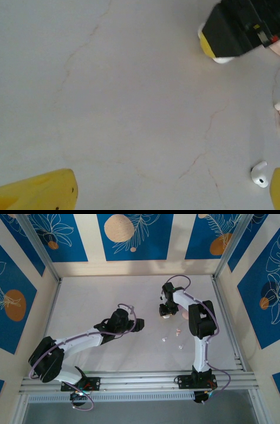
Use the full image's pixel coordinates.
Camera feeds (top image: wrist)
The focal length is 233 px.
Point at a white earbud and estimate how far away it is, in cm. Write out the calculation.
Location: (259, 174)
Opposite edges: (258, 163), (260, 187)
Size in pixels = √((260 - 258)² + (187 - 163)²) = 24 px
Real size ≈ 2.6 cm
Distance from the camera = focal length · real size / size in pixels = 233 · 2.6 / 24 = 25.2 cm
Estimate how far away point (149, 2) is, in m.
0.301
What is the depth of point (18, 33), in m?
0.217
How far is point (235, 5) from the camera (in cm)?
22.3
